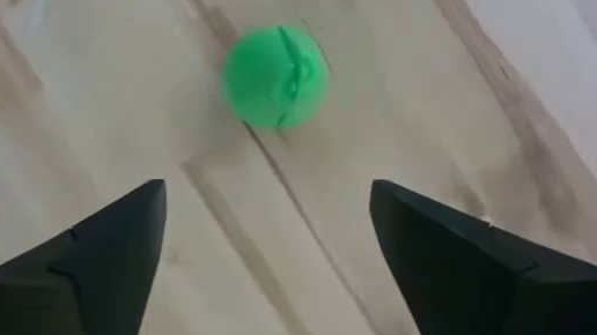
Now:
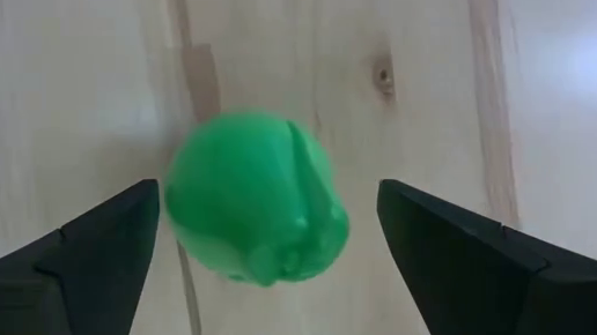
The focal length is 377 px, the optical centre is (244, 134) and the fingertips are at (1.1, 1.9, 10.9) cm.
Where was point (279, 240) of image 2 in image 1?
[283, 81]
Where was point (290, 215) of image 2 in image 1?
[286, 65]
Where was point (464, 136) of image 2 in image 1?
out of view
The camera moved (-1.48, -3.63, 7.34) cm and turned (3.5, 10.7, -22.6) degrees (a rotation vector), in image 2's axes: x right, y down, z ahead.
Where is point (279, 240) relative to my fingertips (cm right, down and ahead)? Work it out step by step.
Same point in image 1: (283, 81)
Lens distortion: small
Corrected for the turn = (283, 81) rotated by (-3.5, -10.7, 22.6) degrees = (227, 109)
Shift in y = 109 - 240 = -131 px
Pixels from centre = 109 - 134 = -25 px
Depth = (focal length × move down - pixels from centre × move ahead) / shift = (377 × (-3.63) - (-25) × 7.34) / (-131) = (-1368.51 - (-183.5)) / (-131) = -1185.01 / (-131) = 9.0 cm
Right of the camera = (x - centre x) × depth / focal length = (279 - 244) × 9.0 / 377 = 0.8 cm
Down from the camera = (y - centre y) × depth / focal length = (240 - 134) × 9.0 / 377 = 2.5 cm
From the fingertips = (right, down, depth) - fingertips = (0.8, 2.5, 9.0) - (1.1, 1.9, 10.9) = (-0.3, 0.6, -1.9) cm
Would closing now pinch that exact spot? yes
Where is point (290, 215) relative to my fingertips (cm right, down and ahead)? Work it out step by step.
Same point in image 1: (286, 65)
Lens distortion: small
Corrected for the turn = (286, 65) rotated by (-3.5, -10.7, 22.6) degrees = (236, 96)
Shift in y = 96 - 215 = -119 px
Pixels from centre = 96 - 134 = -38 px
Depth = (focal length × move down - pixels from centre × move ahead) / shift = (377 × (-3.63) - (-38) × 7.34) / (-119) = (-1368.51 - (-278.92)) / (-119) = -1089.59 / (-119) = 9.2 cm
Right of the camera = (x - centre x) × depth / focal length = (290 - 244) × 9.2 / 377 = 1.1 cm
Down from the camera = (y - centre y) × depth / focal length = (215 - 134) × 9.2 / 377 = 2.0 cm
From the fingertips = (right, down, depth) - fingertips = (1.1, 2.0, 9.2) - (1.1, 1.9, 10.9) = (0.0, 0.1, -1.7) cm
Would closing now pinch that exact spot? yes
